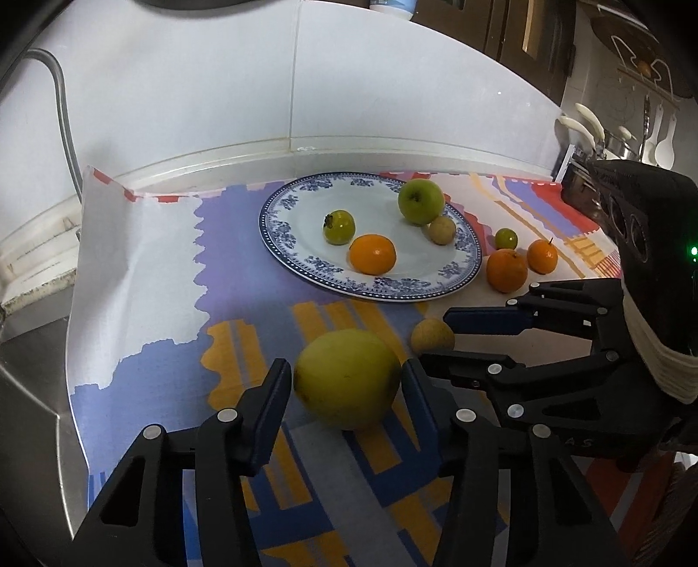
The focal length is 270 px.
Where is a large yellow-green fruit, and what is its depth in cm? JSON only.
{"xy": [348, 378], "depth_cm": 10.2}
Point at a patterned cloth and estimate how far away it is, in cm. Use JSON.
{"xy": [166, 279], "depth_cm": 18.2}
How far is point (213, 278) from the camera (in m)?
0.188
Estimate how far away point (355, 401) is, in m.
0.101
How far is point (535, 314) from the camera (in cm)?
13.1
